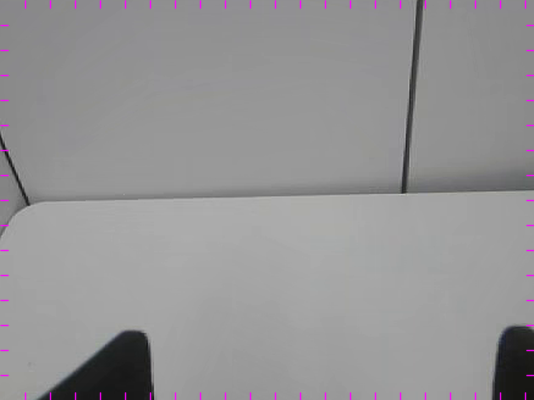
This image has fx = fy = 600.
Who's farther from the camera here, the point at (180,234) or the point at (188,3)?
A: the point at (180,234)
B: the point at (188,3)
A
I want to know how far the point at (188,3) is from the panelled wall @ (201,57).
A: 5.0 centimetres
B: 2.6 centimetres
A
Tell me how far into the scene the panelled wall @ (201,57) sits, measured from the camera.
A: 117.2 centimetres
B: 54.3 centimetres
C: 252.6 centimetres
B
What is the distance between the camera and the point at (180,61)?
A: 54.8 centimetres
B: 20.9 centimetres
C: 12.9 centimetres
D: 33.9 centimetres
A
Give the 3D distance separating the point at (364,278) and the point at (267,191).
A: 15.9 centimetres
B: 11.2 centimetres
A
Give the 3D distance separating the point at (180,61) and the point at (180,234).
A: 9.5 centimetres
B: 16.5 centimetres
B
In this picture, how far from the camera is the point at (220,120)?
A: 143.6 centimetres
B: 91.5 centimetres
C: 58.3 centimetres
C
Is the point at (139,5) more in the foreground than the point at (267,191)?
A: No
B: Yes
B
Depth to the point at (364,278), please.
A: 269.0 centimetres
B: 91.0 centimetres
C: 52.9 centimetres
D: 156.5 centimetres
C
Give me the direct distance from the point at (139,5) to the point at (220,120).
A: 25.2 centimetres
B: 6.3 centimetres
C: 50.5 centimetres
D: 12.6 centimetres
D
